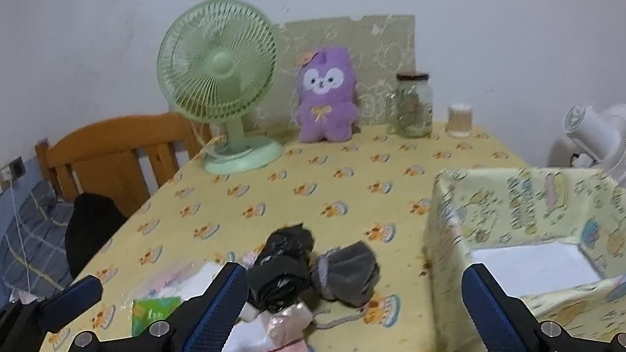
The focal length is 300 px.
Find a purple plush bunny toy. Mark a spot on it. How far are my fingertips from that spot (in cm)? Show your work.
Where the fingertips would meet: pixel (357, 268), depth ≈ 12.9 cm
Purple plush bunny toy: pixel (328, 110), depth ≈ 62.1 cm
Ahead = object depth − fingertip depth = 62.1 − 12.9 = 49.2 cm
Right of the fingertips ≈ -5.6 cm
Down from the fingertips ≈ -19.6 cm
Total distance = √(ahead² + right² + down²) = √(49.2² + (-5.6)² + (-19.6)²) = 53.3 cm
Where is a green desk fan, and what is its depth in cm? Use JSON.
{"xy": [218, 51], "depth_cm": 40.3}
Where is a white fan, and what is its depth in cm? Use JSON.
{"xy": [605, 135], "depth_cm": 54.2}
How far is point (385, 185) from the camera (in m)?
0.455
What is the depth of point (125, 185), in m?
0.794
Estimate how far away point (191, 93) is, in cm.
41.7
